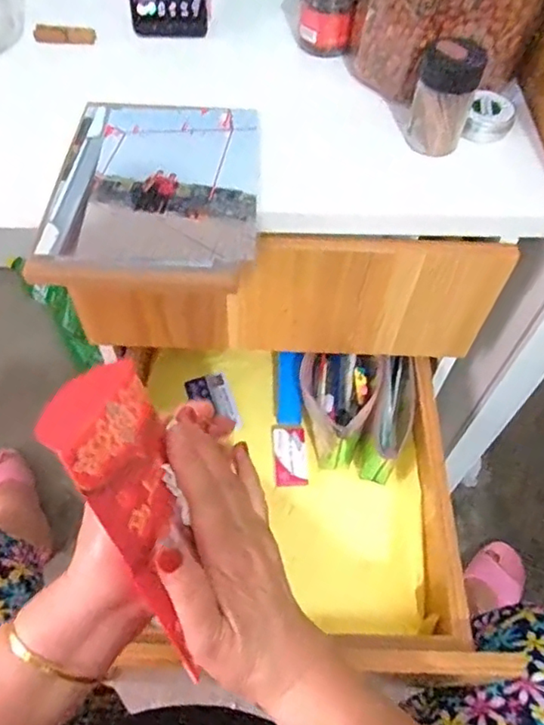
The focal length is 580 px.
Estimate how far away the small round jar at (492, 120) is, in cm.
52.2
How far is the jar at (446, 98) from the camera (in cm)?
49.8
